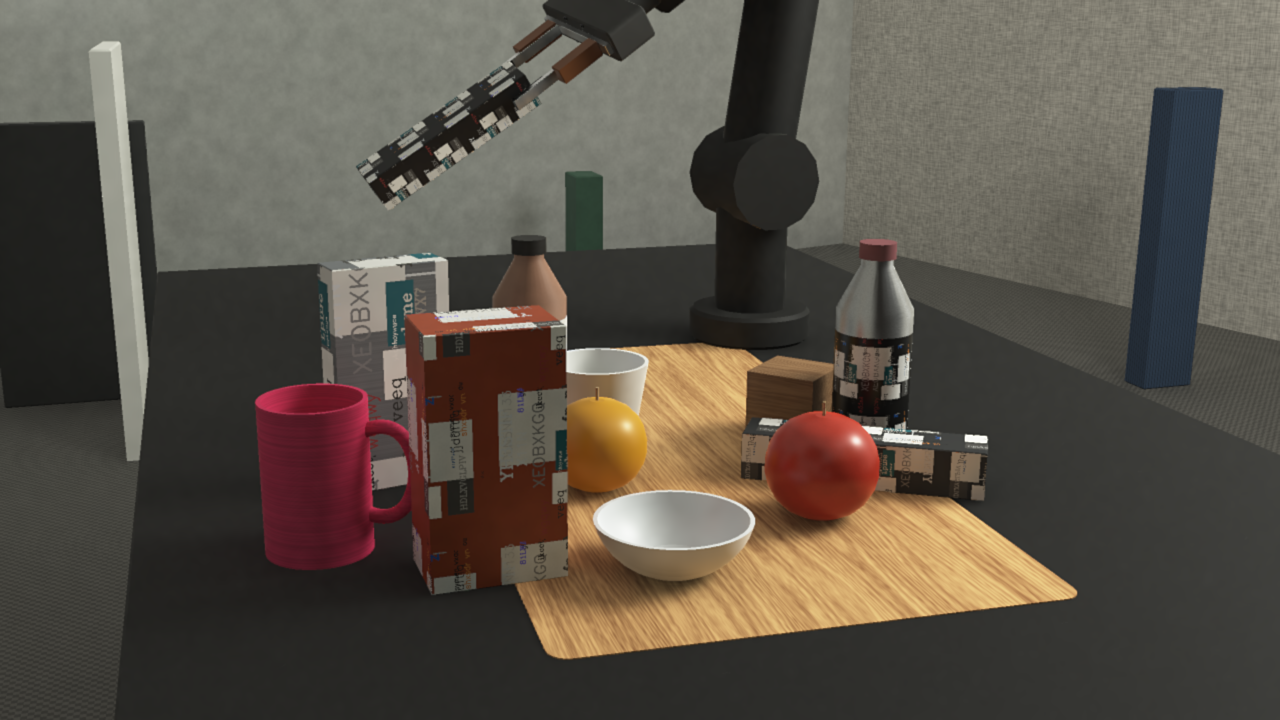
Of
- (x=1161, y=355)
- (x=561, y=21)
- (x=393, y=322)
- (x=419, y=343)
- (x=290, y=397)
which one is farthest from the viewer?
(x=1161, y=355)

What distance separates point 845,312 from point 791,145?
0.394m

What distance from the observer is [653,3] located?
140.5 centimetres

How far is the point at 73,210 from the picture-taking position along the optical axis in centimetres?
346.0

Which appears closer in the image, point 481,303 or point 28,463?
point 481,303

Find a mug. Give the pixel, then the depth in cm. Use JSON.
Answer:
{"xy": [321, 475], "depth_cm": 90.7}

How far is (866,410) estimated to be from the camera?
111.8 cm

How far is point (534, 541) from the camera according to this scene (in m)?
0.897

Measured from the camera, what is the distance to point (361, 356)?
1038mm

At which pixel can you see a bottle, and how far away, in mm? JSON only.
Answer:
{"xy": [873, 342], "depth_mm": 1103}

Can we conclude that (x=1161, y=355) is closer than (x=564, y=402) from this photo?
No

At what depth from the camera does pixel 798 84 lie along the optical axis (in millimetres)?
1466

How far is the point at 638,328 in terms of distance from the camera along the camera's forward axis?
1593 mm

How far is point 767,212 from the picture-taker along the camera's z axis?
1.465 meters

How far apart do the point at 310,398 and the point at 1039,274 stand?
446.5 cm

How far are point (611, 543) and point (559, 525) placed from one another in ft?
0.122

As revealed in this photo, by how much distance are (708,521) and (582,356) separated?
27.8 cm

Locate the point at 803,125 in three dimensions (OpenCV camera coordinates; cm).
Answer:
(67.5, -96.8, 569.2)

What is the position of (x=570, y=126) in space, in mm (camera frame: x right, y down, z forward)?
(-256, -861, 5081)
